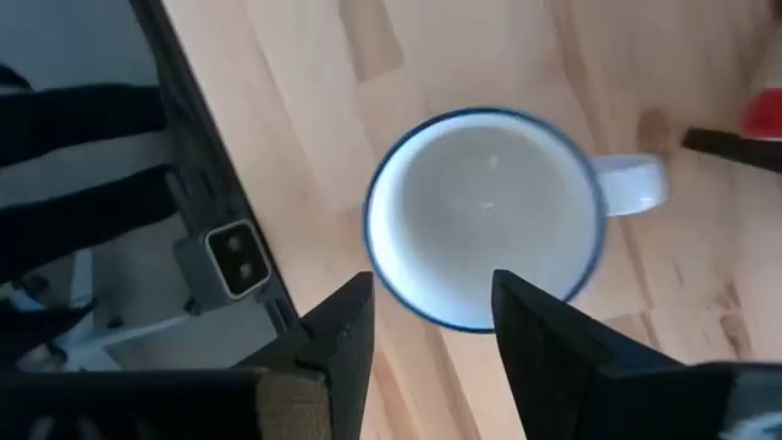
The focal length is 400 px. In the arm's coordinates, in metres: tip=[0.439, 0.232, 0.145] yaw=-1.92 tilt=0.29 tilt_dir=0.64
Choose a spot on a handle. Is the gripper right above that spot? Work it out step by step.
Handle: pixel (631, 172)
Where the gripper would land: (471, 205)
Offset right in the image ~ 0.060 m
Offset up in the image ~ 0.028 m
Image right, in the arm's axes = (cos(yaw), sin(yaw)) = (cos(-1.92), sin(-1.92)) = (-0.342, -0.940)
Image up, in the arm's axes = (-sin(yaw), cos(yaw)) = (0.940, -0.342)
Move = offset right * image right + offset up * image up = 0.060 * (-0.342, -0.940) + 0.028 * (0.940, -0.342) = (0.006, -0.066) m
Target = tip + move = (0.439, 0.232) + (0.006, -0.066) = (0.445, 0.166) m
Length of the move = sqrt(0.006**2 + (-0.066)**2) = 0.066 m
Lined up (within 0.02 m)? 0.066 >= 0.02, so no
